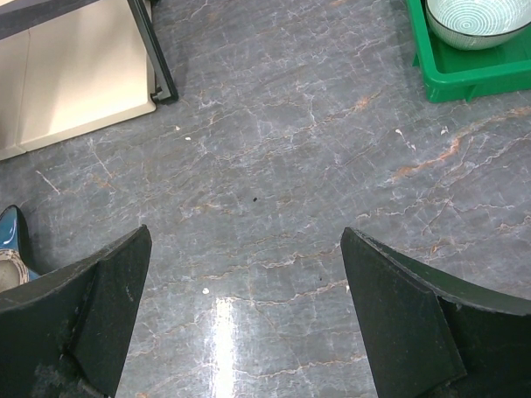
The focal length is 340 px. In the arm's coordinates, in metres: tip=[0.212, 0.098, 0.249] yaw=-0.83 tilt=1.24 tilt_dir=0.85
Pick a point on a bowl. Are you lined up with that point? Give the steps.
Bowl: pixel (475, 13)
Going straight down, the gripper lands at: (310, 283)
Gap right in the picture ≈ 0.212 m
Gap up in the picture ≈ 0.293 m
Picture right, in the arm's axes = (cos(yaw), sin(yaw)) = (cos(-0.83), sin(-0.83)) = (0.675, -0.738)
Picture up, in the arm's axes = (-sin(yaw), cos(yaw)) = (0.738, 0.675)
Move = gap right × picture right + gap up × picture up = 0.212 × (0.675, -0.738) + 0.293 × (0.738, 0.675) = (0.359, 0.041) m
New position = tip + move = (0.212, 0.098) + (0.359, 0.041) = (0.571, 0.139) m
Distance to move = √(0.359² + 0.041²) = 0.361 m
Lined up (within 0.02 m)? 0.361 ≥ 0.02, so no
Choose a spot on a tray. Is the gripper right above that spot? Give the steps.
Tray: pixel (456, 74)
Going straight down, the gripper lands at: (310, 283)
Gap right in the picture ≈ 0.162 m
Gap up in the picture ≈ 0.188 m
Picture right, in the arm's axes = (cos(yaw), sin(yaw)) = (cos(-0.83), sin(-0.83)) = (0.675, -0.738)
Picture up, in the arm's axes = (-sin(yaw), cos(yaw)) = (0.738, 0.675)
Move = gap right × picture right + gap up × picture up = 0.162 × (0.675, -0.738) + 0.188 × (0.738, 0.675) = (0.248, 0.007) m
New position = tip + move = (0.212, 0.098) + (0.248, 0.007) = (0.460, 0.105) m
Distance to move = √(0.248² + 0.007²) = 0.248 m
Lined up (within 0.02 m)? 0.248 ≥ 0.02, so no
